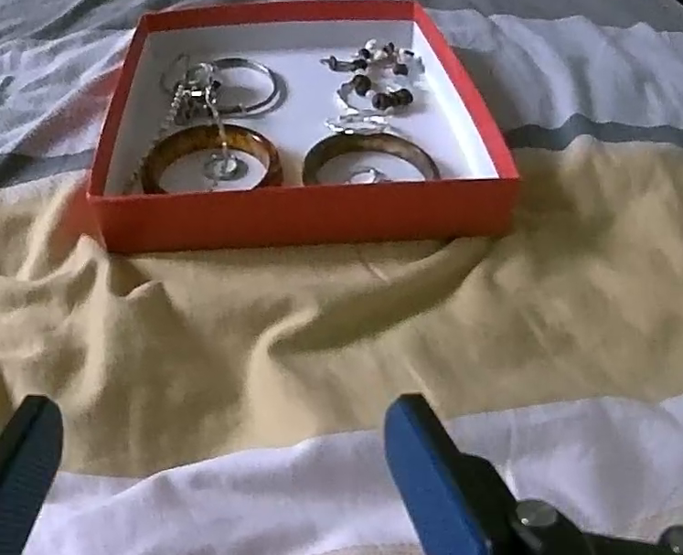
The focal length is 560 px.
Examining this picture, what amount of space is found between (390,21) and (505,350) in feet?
0.879

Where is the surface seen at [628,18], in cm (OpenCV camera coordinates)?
(32.3, -26.4, 50.0)

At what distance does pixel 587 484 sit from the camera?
0.614ft

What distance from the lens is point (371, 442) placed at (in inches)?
7.20

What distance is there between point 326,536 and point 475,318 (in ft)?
0.377

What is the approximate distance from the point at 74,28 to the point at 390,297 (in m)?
0.365

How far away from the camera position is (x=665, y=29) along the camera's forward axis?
1.632 feet

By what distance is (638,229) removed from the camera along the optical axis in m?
0.289

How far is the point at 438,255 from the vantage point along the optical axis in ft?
0.863

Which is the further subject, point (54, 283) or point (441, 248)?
point (441, 248)

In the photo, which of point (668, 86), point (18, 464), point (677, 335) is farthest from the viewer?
point (668, 86)

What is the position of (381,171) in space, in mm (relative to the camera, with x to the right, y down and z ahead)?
(23, -58, 308)

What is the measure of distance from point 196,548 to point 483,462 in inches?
4.34

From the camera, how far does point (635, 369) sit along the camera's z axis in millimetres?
231

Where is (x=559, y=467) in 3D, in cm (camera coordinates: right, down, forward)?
(8.4, 7.0, 19.1)

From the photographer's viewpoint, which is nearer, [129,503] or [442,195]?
[129,503]

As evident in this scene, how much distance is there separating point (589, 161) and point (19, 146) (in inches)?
13.38

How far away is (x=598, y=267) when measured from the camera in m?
0.272

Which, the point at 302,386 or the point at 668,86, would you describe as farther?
the point at 668,86

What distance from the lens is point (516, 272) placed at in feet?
0.874

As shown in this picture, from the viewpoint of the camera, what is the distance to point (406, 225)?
10.40 inches

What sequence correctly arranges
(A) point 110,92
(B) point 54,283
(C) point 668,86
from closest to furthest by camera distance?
(B) point 54,283
(A) point 110,92
(C) point 668,86

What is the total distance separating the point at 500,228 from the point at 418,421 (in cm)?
19.1
